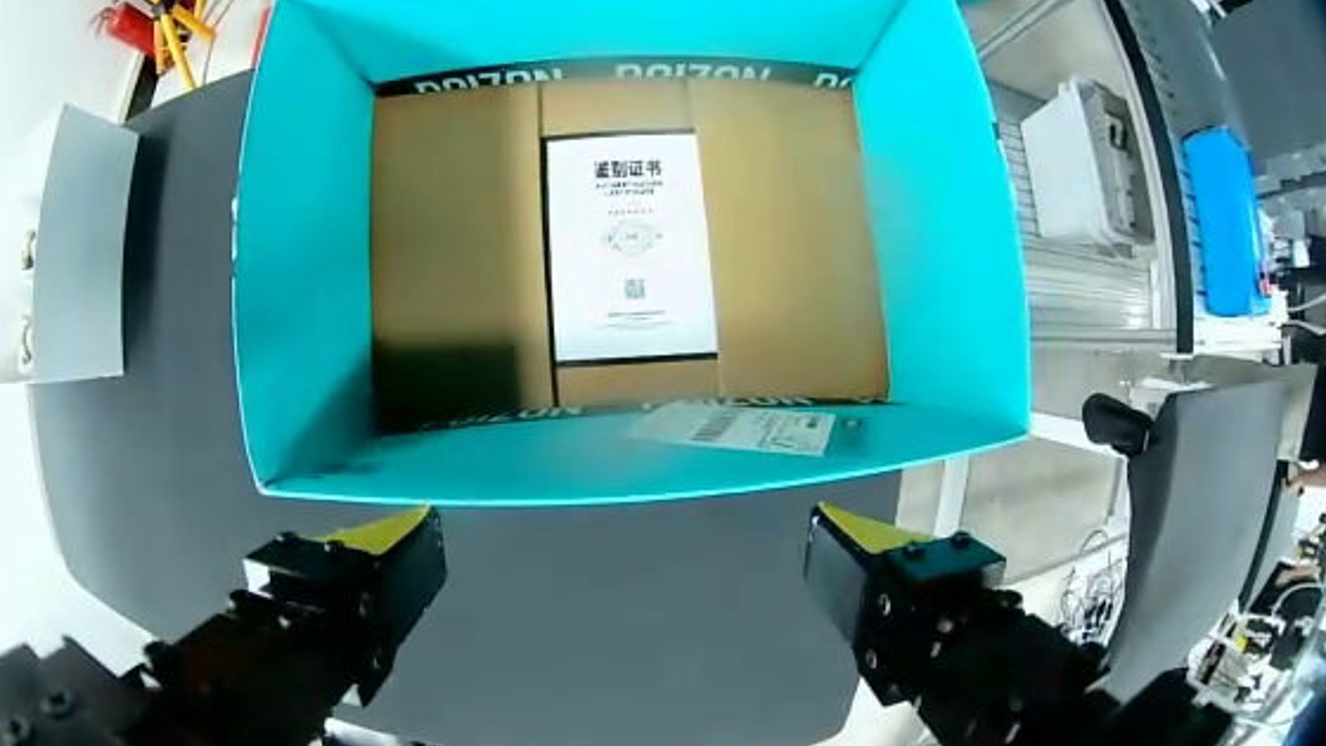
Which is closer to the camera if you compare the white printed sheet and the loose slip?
The loose slip.

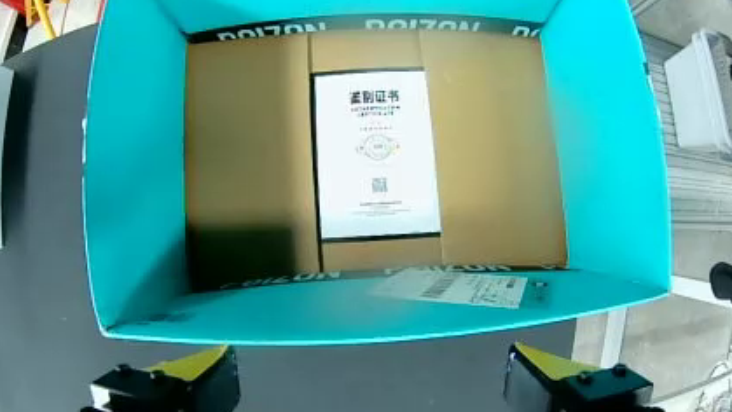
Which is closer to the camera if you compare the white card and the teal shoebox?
The teal shoebox.

